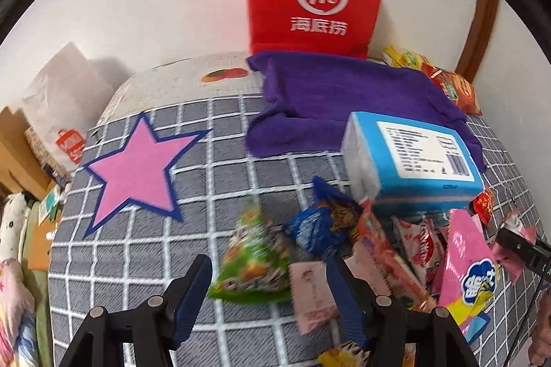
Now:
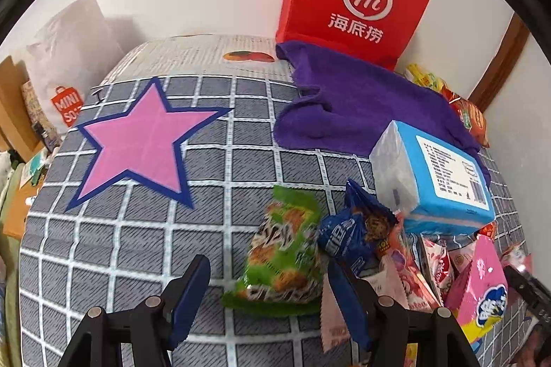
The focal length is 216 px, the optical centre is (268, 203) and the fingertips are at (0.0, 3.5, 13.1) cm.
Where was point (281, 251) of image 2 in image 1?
[246, 248]
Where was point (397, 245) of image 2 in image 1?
[365, 231]
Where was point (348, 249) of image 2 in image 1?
[316, 240]
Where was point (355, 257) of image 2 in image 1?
[324, 247]
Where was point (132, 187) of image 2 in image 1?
[134, 211]
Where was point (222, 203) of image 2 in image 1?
[206, 215]
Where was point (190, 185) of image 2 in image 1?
[179, 203]
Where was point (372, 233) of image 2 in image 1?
[338, 223]
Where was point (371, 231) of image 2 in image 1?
[337, 221]
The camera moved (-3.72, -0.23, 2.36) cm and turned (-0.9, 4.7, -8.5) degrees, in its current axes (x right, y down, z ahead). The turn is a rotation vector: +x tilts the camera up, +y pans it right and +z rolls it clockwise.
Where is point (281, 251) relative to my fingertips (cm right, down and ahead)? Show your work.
In image 1: (246, 248)
Lens distortion: small
Corrected for the turn = (246, 248) rotated by (0.9, -4.7, 8.5) degrees = (222, 240)
Disparity in x = 222 - 281 = -59 px
Pixels from centre = 222 - 268 = -46 px
Depth = (focal length * move right - pixels from centre * move ahead) / disparity = (216 * (-3.72) - (-46) * 2.36) / (-59) = (-803.52 - (-108.56)) / (-59) = -694.96 / (-59) = 11.8 cm
Right of the camera = (x - centre x) * depth / focal length = (281 - 268) * 11.8 / 216 = 0.7 cm
Down from the camera = (y - centre y) * depth / focal length = (251 - 203) * 11.8 / 216 = 2.6 cm
Offset = (right, down, depth) - fingertips = (0.7, 2.6, 11.8) - (0.0, 3.5, 13.1) = (0.7, -0.9, -1.3) cm
Between the fingers? maybe
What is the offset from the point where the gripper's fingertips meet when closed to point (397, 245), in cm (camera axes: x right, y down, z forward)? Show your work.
In image 1: (365, 231)
Lens distortion: too large to triangulate
Depth: about 14.0 cm
Right of the camera: about 9.6 cm
Down from the camera: about 3.2 cm
Offset = (right, down, depth) - fingertips = (9.6, 3.2, 14.0) - (0.0, 3.5, 13.1) = (9.6, -0.3, 0.9) cm
Between the fingers? no
